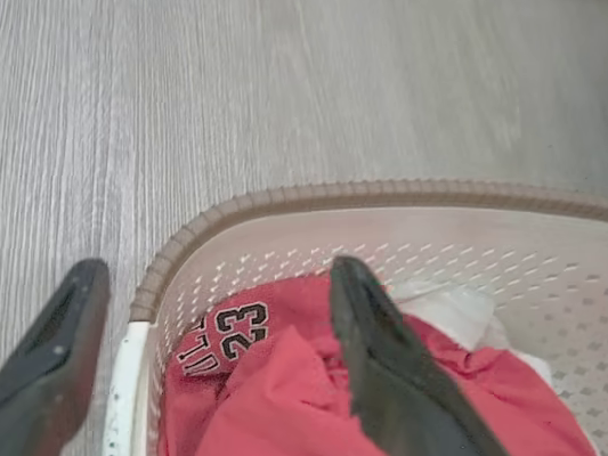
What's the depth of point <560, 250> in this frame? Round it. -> It's about 12 inches away.
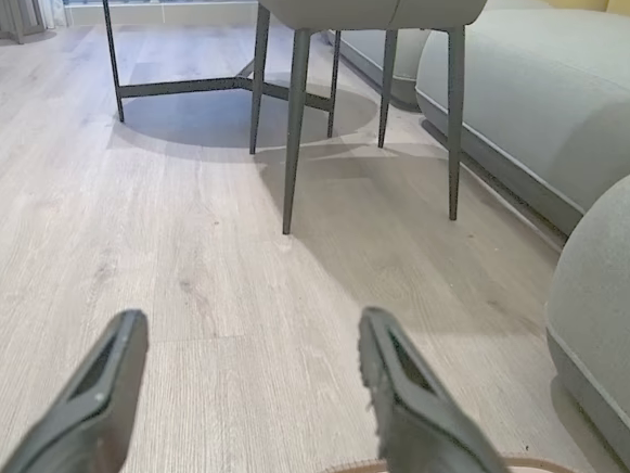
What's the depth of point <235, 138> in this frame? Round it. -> It's about 64 inches away.
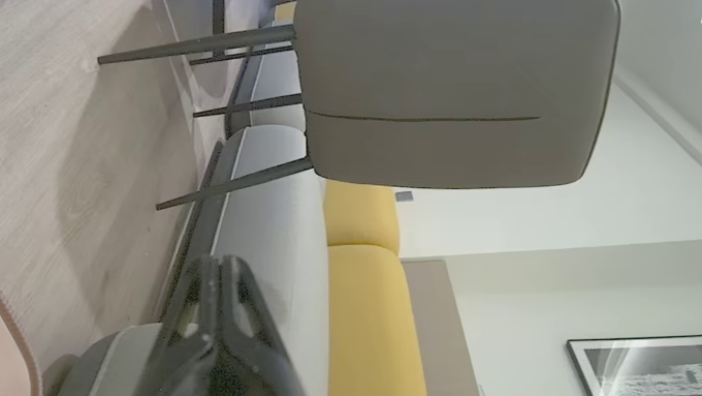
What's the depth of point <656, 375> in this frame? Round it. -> It's about 95 inches away.
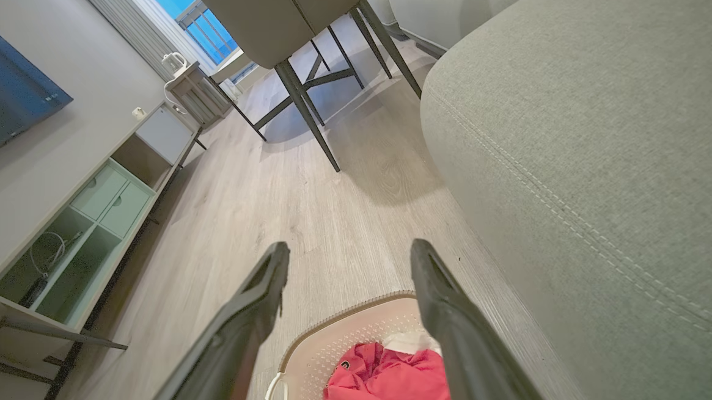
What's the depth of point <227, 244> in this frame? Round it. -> It's about 49 inches away.
